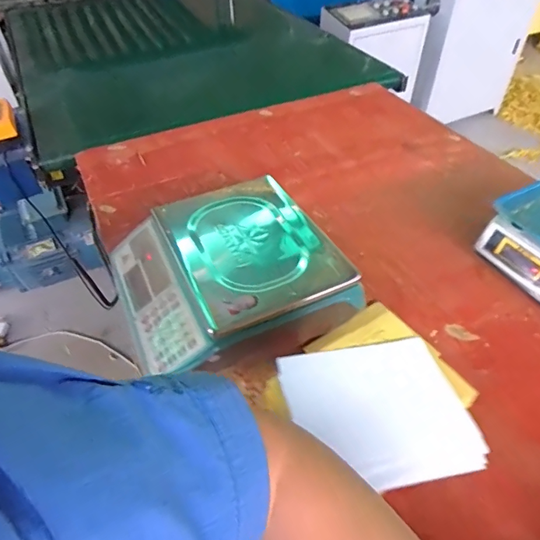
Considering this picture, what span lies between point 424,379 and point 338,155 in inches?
27.32

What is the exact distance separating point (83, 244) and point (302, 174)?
0.897 m

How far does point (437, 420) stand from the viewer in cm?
39.0

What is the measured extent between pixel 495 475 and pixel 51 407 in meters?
0.506

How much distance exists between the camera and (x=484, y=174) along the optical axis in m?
0.934

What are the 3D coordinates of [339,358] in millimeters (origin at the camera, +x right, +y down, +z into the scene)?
(70, 90, 430)

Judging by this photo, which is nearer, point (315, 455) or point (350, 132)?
point (315, 455)

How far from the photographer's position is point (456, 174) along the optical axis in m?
0.947

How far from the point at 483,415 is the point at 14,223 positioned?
145.1 centimetres

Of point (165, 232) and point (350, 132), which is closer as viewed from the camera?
point (165, 232)

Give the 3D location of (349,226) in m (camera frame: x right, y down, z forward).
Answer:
(0.154, -0.084, 0.823)

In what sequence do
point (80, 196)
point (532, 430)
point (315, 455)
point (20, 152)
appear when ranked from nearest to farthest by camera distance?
1. point (315, 455)
2. point (532, 430)
3. point (20, 152)
4. point (80, 196)

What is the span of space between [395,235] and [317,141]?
0.362 metres

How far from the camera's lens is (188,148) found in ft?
3.339

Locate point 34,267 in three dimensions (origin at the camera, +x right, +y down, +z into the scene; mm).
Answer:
(-813, -9, 1469)

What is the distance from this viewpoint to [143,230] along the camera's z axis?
2.321 feet

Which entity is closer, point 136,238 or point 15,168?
point 136,238

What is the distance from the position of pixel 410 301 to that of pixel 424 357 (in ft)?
0.863

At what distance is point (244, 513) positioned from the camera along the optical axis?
229 millimetres

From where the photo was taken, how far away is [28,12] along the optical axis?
162.0cm

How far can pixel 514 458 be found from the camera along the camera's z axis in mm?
509

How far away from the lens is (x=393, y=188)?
36.26 inches

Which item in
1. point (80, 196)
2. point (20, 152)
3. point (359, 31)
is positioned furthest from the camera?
point (359, 31)
